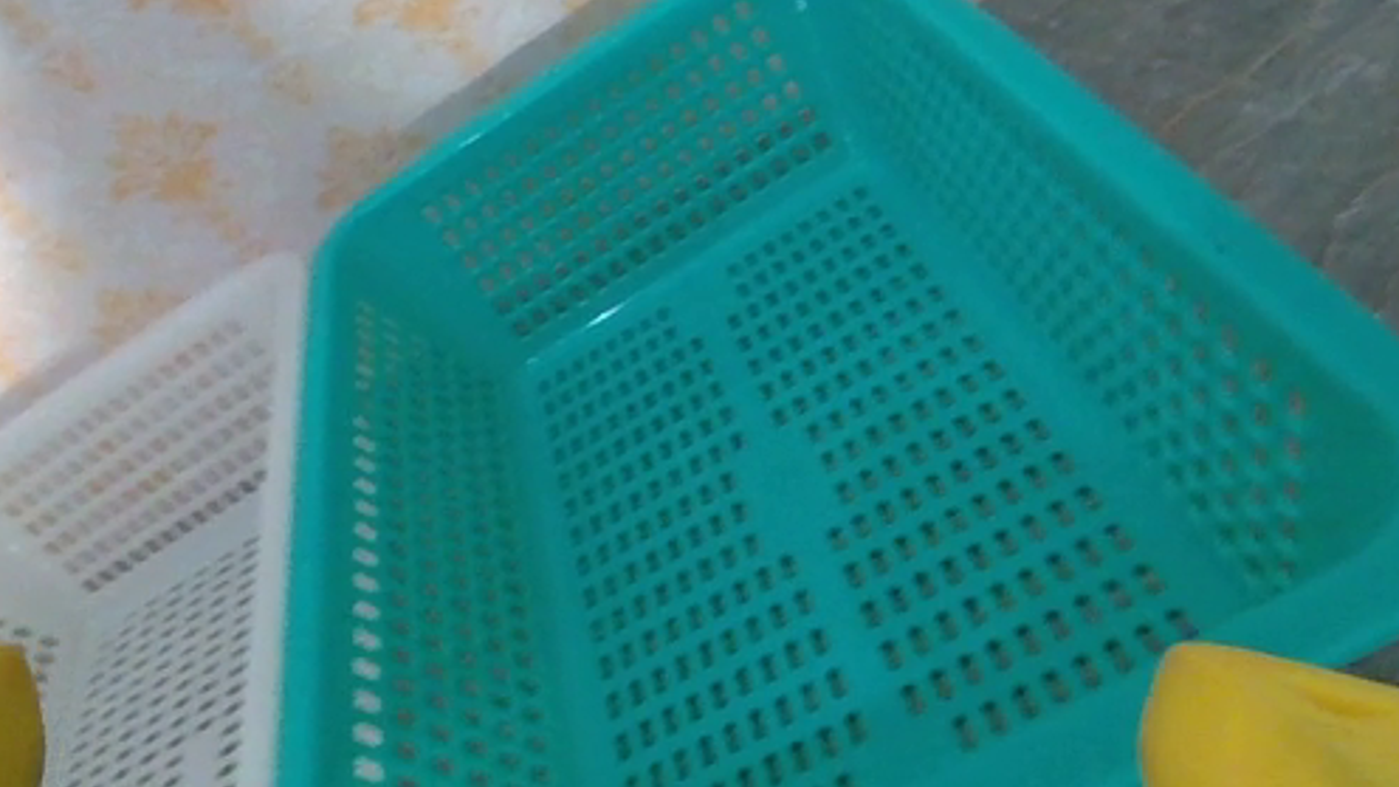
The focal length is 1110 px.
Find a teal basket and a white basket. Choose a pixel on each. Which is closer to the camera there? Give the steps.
Teal basket: pixel (799, 404), depth ≈ 40.9 cm
White basket: pixel (105, 537), depth ≈ 55.2 cm
Depths: 40.9 < 55.2
Closer to the camera: teal basket
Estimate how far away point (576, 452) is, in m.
0.459
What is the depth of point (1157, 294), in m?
0.260
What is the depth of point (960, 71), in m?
0.336
